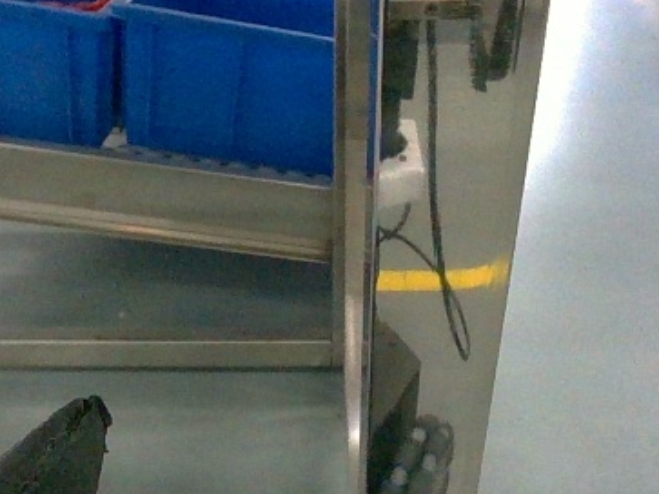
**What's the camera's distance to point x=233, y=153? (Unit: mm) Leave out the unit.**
895

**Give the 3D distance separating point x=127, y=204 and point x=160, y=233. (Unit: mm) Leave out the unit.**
53

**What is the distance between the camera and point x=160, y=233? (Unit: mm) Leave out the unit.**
885

